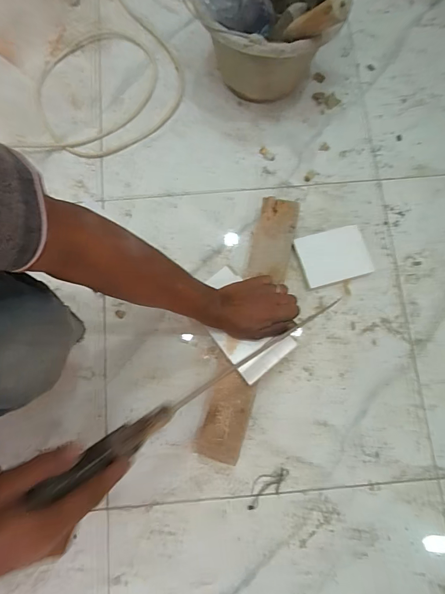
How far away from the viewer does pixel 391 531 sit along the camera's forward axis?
19.98 inches

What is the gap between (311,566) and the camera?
0.50 meters

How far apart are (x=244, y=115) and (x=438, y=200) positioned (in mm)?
382

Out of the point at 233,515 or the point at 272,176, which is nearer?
the point at 233,515

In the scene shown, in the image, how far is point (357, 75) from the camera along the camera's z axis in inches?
26.19

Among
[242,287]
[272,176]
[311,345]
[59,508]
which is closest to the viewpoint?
[59,508]

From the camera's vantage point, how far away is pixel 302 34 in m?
0.49

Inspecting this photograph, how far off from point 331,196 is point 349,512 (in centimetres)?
51.2

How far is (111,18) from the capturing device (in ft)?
2.24

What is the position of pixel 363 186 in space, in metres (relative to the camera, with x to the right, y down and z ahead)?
(0.254, -0.199, 0.625)

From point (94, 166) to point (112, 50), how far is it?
24.9 cm

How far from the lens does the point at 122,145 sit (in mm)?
637

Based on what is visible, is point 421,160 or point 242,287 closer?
point 242,287

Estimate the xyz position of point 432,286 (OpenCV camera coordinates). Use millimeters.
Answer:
(353, -18, 582)

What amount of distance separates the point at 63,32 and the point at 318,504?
3.117 ft

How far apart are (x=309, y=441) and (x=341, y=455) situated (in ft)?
0.17

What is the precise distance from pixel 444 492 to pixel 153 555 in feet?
1.44

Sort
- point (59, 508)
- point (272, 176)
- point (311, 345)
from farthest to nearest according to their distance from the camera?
point (272, 176)
point (311, 345)
point (59, 508)

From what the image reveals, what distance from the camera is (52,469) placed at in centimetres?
28.6

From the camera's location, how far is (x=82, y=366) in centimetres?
55.8

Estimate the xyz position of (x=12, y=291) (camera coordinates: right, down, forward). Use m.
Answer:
(-0.187, -0.004, 0.308)

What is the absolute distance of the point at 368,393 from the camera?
0.55 metres

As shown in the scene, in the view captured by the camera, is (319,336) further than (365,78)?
No
